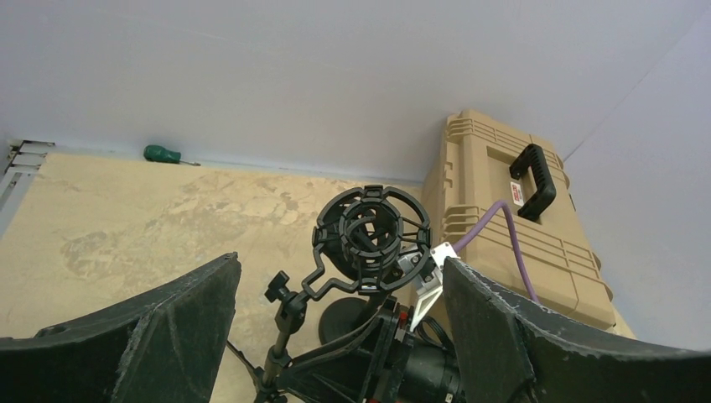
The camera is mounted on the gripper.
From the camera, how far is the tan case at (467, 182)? 556 mm
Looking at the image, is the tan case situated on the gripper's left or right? right
